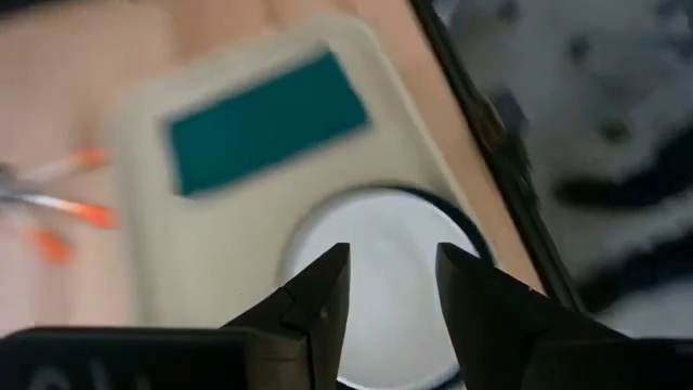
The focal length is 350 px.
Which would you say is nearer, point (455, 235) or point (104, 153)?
point (455, 235)

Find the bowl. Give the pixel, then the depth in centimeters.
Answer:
[390, 270], 35.3 centimeters

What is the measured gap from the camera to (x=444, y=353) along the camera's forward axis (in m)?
0.32

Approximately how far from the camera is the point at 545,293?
0.33m

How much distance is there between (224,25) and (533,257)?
489mm

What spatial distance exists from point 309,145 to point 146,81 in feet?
0.78

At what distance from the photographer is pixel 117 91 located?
0.47m

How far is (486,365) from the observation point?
2.84 inches

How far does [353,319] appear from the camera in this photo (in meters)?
0.34

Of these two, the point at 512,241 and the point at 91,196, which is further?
the point at 91,196

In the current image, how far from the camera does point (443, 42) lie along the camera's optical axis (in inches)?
17.55

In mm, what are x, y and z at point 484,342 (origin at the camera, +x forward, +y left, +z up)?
(73, -28, -30)

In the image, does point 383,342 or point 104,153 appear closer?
point 383,342

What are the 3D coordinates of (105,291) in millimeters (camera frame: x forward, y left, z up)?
(375, 264, -101)

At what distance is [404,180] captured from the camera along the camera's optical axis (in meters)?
0.39

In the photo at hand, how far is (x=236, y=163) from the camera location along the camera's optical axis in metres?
0.41

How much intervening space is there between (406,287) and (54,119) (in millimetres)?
501
